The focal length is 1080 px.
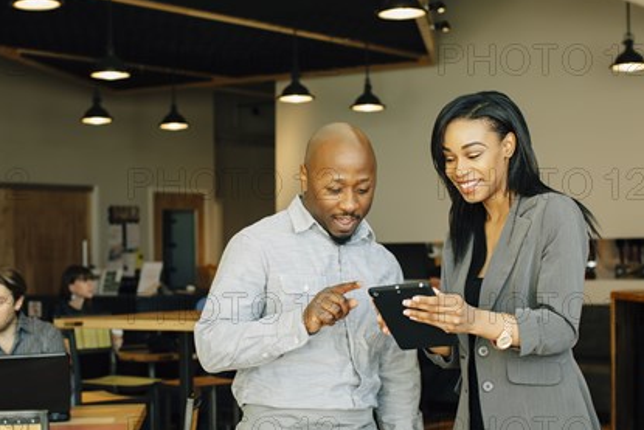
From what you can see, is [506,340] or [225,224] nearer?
[506,340]

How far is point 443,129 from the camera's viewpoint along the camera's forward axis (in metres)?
2.36

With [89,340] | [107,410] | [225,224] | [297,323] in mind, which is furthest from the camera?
[225,224]

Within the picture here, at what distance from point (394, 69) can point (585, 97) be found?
1.92 m

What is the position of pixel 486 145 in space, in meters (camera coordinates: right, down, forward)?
(0.35, -0.15, 2.32)

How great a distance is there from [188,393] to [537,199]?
11.3 ft

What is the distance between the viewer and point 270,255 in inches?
91.0

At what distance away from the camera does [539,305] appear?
2278 mm

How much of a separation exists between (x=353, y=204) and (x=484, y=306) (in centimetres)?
38

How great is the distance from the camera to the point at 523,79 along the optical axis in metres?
10.4

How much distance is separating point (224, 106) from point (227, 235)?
1.88 meters

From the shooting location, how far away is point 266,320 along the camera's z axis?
223 cm

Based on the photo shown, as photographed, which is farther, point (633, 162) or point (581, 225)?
point (633, 162)

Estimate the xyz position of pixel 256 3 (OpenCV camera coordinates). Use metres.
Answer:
(-0.48, -1.57, 8.03)

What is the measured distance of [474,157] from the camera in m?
2.32

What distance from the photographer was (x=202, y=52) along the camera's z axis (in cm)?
1018

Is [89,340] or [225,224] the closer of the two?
[89,340]

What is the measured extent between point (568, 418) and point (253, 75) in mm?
9418

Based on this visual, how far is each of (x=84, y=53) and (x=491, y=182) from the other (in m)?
8.49

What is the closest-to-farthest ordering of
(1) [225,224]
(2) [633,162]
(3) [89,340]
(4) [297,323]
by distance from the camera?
(4) [297,323] → (3) [89,340] → (2) [633,162] → (1) [225,224]

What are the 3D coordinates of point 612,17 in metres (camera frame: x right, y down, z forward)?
(2.61, -1.77, 9.86)

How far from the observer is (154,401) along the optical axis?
5604 mm

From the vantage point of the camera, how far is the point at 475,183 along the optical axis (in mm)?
2336
